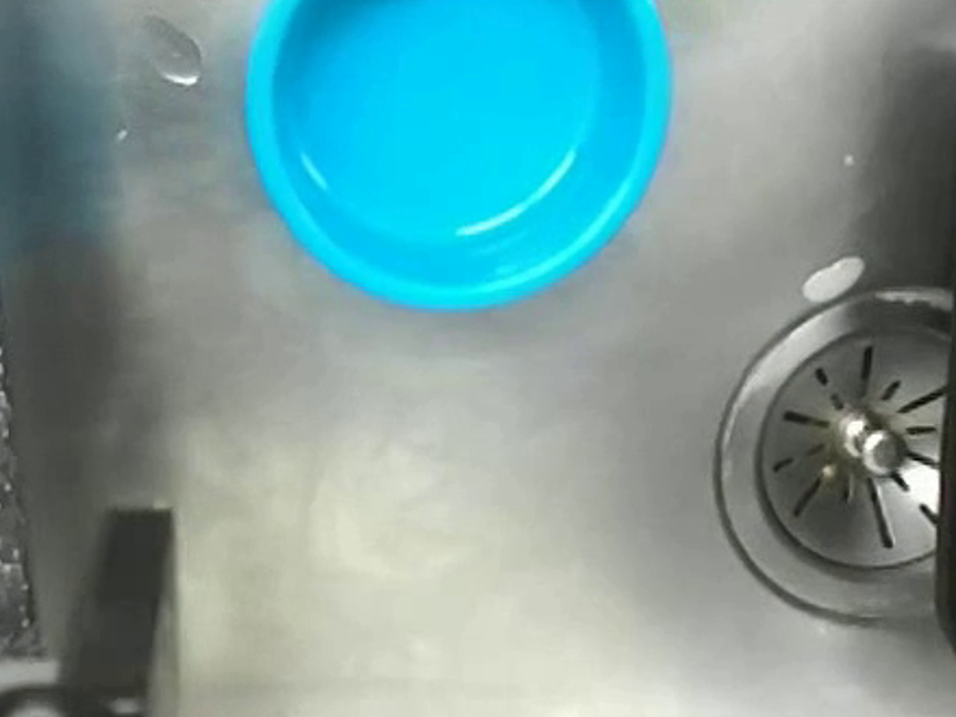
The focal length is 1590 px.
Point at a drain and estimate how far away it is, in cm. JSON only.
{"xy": [833, 426], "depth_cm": 52.3}
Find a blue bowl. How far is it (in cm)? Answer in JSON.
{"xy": [457, 57], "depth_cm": 47.1}
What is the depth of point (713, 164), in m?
0.50
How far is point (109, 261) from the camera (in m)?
0.49
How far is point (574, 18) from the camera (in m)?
0.47
